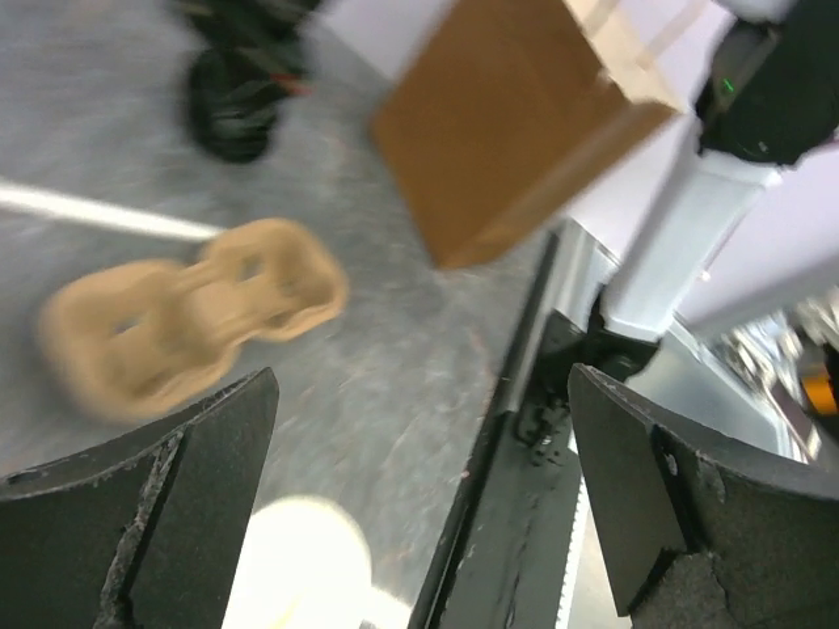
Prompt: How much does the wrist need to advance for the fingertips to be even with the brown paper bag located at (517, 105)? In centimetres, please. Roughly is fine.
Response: 36

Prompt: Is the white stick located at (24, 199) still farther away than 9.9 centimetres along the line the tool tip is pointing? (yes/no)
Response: Yes

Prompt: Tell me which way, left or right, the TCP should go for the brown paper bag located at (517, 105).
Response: right

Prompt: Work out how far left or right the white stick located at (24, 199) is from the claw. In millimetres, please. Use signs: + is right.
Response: -296

